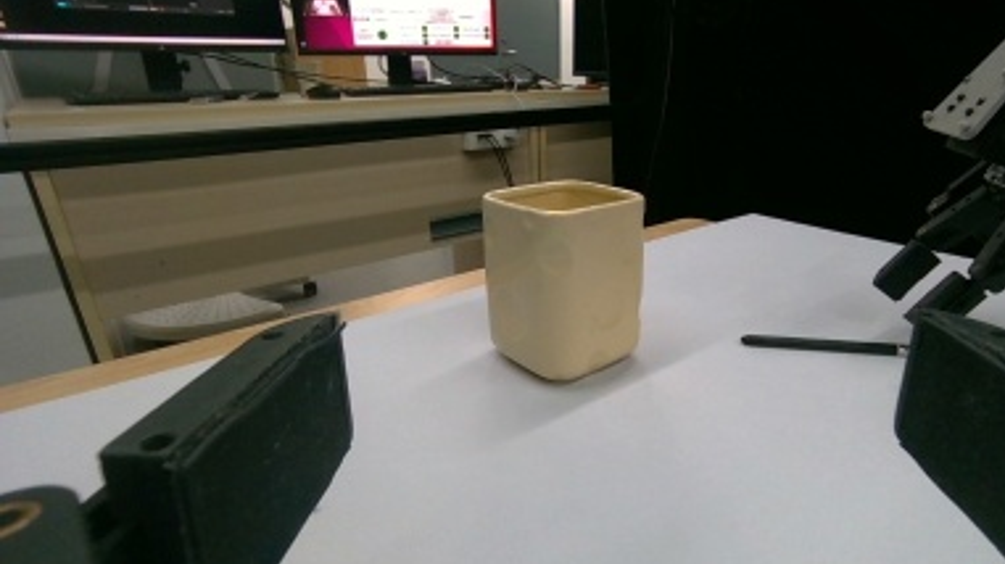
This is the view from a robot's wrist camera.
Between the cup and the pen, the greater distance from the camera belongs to the pen.
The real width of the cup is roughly 0.098 m.
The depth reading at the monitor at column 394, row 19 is 1.712 m.
